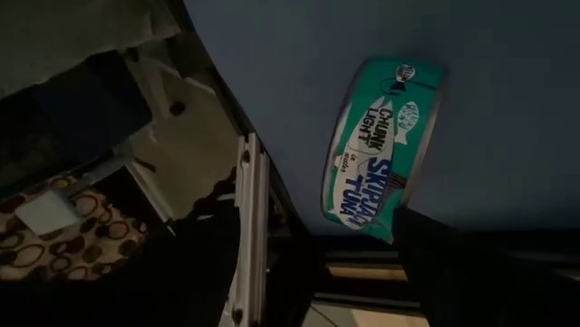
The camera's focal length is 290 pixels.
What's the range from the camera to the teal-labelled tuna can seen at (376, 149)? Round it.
12 centimetres
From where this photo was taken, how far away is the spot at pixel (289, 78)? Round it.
19 centimetres
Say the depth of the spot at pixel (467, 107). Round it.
16 centimetres
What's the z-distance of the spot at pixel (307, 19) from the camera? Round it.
17 centimetres
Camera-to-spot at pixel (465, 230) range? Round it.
20 centimetres
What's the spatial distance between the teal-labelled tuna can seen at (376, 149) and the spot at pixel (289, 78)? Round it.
9 centimetres
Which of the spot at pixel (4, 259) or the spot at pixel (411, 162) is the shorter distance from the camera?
The spot at pixel (411, 162)
